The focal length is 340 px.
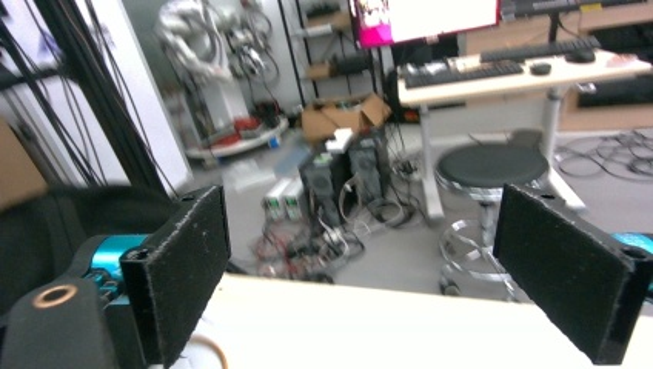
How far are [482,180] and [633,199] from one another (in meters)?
1.072

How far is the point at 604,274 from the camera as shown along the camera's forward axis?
63 mm

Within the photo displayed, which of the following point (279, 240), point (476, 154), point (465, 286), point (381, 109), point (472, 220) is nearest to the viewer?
point (476, 154)

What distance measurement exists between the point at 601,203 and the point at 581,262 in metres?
1.850

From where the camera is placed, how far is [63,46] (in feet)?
3.573

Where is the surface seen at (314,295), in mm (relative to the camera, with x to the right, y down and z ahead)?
(-16, 161, 480)

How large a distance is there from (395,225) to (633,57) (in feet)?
3.575

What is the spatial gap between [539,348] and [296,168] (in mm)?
2249

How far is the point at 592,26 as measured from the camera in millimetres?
1911

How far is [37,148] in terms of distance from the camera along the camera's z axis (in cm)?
152.0

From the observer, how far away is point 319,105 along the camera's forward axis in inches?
113.30

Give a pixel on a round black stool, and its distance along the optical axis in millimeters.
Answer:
(493, 165), 1006 millimeters

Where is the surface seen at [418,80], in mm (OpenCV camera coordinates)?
(386, -436, 1406)

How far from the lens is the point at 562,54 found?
4.434 ft

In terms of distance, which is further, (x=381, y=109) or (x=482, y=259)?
(x=381, y=109)

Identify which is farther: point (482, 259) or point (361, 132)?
point (361, 132)

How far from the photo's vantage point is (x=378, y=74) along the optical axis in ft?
9.551

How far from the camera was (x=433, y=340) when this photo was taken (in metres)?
0.381
